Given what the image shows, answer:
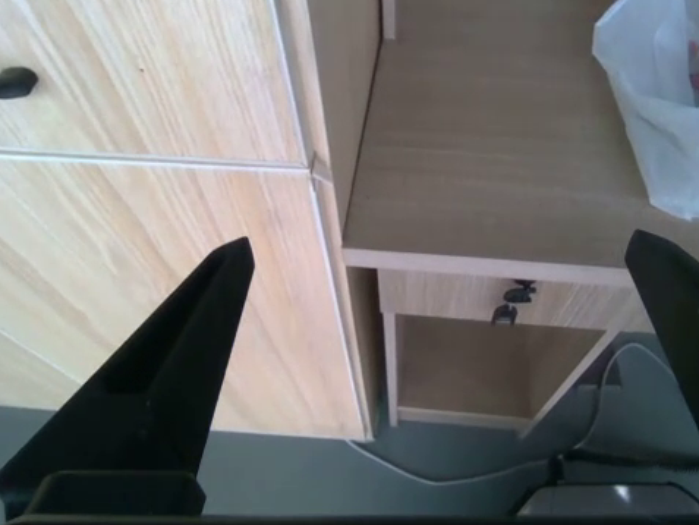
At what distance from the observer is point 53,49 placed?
28.1 cm

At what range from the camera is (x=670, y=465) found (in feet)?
2.945

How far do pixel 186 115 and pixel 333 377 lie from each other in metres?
0.420

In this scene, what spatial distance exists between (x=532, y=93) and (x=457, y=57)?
10.0 cm

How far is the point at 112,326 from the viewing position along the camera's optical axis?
0.585m

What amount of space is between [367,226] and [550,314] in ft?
0.715

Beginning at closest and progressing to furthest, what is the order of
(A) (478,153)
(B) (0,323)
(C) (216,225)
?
1. (C) (216,225)
2. (A) (478,153)
3. (B) (0,323)

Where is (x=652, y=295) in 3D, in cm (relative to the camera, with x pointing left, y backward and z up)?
(-7.1, -11.0, -0.8)

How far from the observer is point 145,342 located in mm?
94

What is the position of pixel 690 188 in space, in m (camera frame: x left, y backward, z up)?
(-0.282, -0.384, 0.061)

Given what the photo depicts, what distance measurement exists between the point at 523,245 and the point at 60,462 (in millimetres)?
387

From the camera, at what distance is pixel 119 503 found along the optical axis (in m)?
0.069

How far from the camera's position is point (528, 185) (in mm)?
447

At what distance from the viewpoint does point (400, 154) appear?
48.0 centimetres

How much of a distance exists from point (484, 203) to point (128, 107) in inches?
11.37

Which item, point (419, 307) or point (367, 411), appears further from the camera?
point (367, 411)

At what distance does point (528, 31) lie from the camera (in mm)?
593

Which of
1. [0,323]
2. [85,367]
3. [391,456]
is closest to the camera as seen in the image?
[0,323]

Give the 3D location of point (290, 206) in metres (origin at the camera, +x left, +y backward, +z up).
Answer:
(0.043, -0.364, 0.041)

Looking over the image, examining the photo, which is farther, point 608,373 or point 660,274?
point 608,373

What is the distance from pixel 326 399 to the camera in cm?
72.2

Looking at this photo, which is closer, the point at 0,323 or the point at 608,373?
the point at 0,323

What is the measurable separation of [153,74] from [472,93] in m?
0.353
